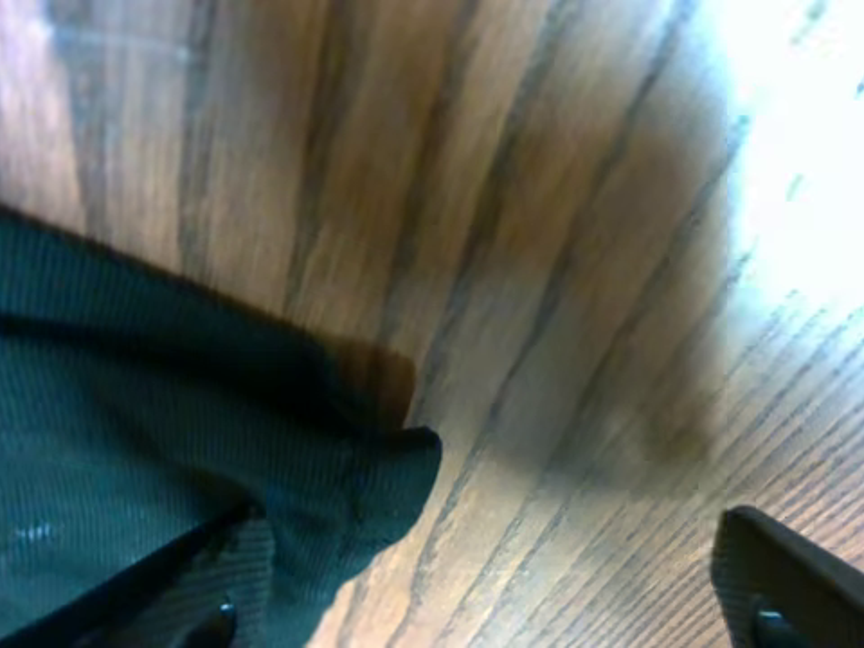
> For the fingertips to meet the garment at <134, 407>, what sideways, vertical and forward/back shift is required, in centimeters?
Move the gripper 4.8 cm to the left, 2.8 cm up and 0.6 cm back.
